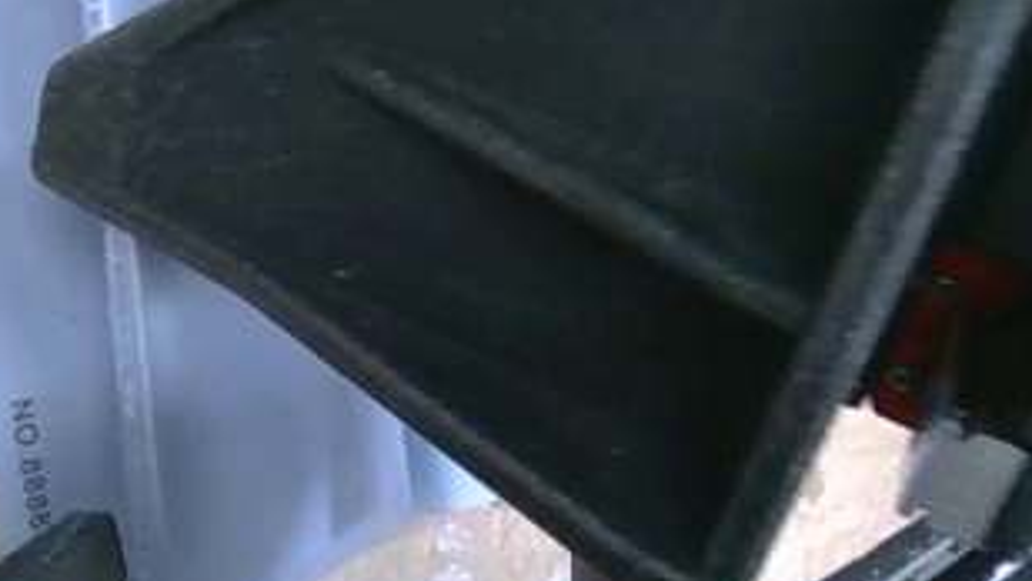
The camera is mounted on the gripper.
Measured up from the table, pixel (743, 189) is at 9.6 cm.
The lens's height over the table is 15.8 cm.
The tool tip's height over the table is 3.8 cm.
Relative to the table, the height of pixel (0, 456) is 0.0 cm.
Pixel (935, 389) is 10.3 cm above the table.
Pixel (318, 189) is 6.2 cm above the table.
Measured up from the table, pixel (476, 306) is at 7.5 cm.
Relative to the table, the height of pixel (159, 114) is 4.7 cm.
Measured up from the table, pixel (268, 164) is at 5.7 cm.
